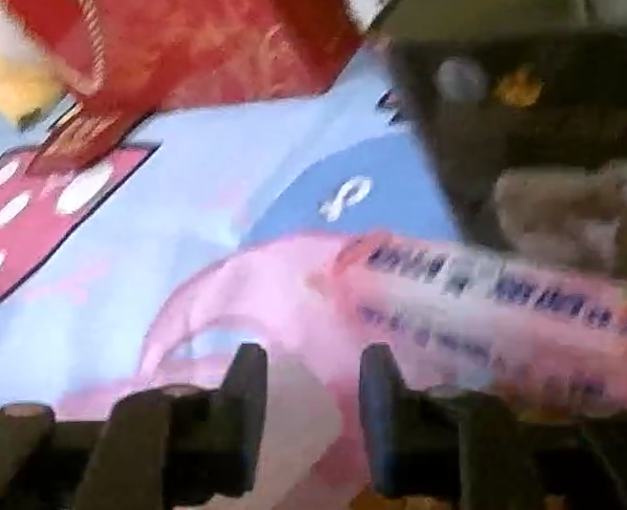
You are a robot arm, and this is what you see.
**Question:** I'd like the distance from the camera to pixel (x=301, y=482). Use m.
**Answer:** Roughly 0.172 m.

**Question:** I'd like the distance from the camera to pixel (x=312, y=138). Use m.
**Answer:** Roughly 0.296 m.

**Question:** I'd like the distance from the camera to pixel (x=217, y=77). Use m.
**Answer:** Roughly 0.347 m.

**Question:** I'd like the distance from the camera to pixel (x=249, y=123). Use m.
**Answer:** Roughly 0.334 m.

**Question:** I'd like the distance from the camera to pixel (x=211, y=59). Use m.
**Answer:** Roughly 0.338 m.

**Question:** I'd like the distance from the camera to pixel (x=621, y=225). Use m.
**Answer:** Roughly 0.137 m.

